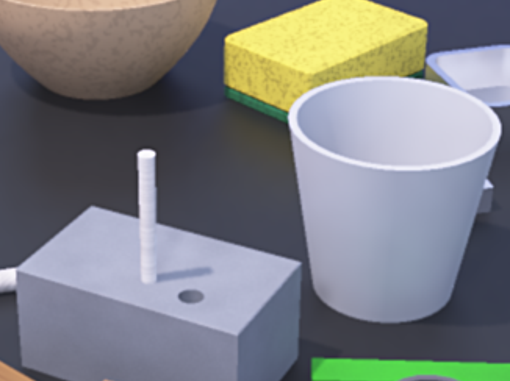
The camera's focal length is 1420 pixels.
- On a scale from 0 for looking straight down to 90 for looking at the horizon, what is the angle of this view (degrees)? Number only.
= 61
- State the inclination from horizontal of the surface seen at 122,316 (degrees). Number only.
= 90
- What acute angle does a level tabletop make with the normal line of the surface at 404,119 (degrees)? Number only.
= 10
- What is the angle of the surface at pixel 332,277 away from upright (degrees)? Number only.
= 10
